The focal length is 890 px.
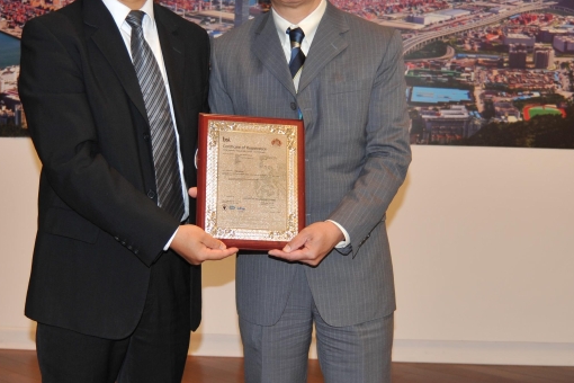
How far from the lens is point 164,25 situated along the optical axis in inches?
92.0

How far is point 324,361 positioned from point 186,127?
716mm

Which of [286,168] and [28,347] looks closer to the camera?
[286,168]

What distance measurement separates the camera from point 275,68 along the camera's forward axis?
2305mm

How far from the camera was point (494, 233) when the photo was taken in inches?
189

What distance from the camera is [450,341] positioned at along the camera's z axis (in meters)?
4.86

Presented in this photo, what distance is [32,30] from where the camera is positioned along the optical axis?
85.2 inches

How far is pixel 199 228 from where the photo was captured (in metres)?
2.18

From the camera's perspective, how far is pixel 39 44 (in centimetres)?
215

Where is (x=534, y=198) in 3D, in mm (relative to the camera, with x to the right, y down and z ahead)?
(1322, 41, 4769)

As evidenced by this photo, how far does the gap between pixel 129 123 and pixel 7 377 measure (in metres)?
2.65

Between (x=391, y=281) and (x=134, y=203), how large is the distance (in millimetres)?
744

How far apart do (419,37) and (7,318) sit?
109 inches

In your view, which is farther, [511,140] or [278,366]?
[511,140]

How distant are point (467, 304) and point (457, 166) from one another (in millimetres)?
756

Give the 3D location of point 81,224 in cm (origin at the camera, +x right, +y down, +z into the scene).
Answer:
(-51, 8, 218)

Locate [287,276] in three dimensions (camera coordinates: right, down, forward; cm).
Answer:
(0, 22, 228)

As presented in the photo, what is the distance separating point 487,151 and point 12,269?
269 cm

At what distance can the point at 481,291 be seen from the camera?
4.82 m

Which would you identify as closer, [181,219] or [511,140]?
[181,219]

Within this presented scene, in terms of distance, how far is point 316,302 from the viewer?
2.27 meters
